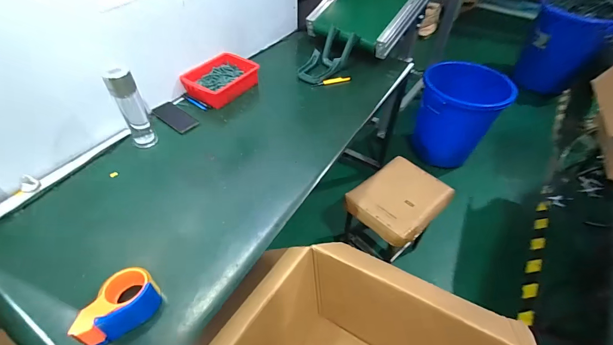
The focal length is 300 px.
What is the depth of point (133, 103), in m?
0.837
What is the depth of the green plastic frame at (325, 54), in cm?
121.4
